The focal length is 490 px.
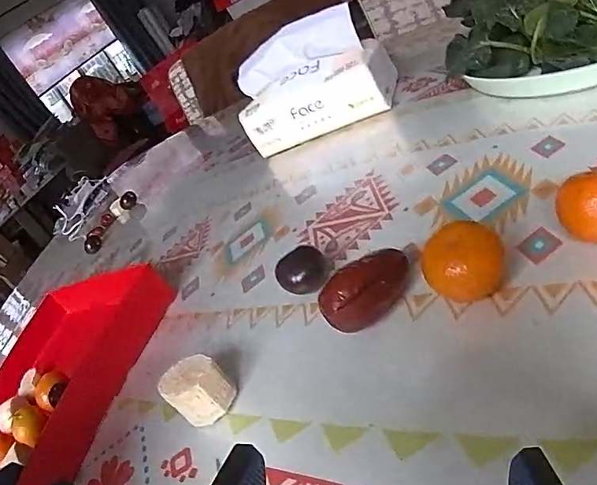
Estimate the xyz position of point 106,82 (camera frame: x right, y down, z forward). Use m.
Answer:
(-1.557, -1.316, 3.530)

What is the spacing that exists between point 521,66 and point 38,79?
6.59 m

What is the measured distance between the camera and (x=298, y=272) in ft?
0.84

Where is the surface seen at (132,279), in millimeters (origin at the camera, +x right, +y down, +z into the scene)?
(-136, 26, 379)

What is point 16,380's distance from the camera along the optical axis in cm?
43.6

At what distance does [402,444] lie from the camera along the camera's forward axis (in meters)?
0.16

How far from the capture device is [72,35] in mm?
5805

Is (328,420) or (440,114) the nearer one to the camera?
(328,420)

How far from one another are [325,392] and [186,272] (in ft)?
0.71

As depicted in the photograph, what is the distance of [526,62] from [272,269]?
238 mm

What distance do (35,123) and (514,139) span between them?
6.17 meters

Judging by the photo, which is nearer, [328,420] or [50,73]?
[328,420]

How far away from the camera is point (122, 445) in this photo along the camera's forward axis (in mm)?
266

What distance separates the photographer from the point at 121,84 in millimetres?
3608

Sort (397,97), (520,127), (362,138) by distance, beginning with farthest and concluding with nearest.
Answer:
(397,97), (362,138), (520,127)

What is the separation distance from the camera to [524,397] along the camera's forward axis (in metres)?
0.15

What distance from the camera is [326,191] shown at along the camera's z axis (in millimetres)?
357

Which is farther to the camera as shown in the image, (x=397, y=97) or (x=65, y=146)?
(x=65, y=146)

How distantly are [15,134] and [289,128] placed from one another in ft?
19.05

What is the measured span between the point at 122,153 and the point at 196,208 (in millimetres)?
3438

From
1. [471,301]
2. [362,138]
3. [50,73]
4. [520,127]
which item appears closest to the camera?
[471,301]

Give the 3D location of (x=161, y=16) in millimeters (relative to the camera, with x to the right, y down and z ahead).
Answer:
(-2183, -3501, 6662)

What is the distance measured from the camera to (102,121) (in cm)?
349.4
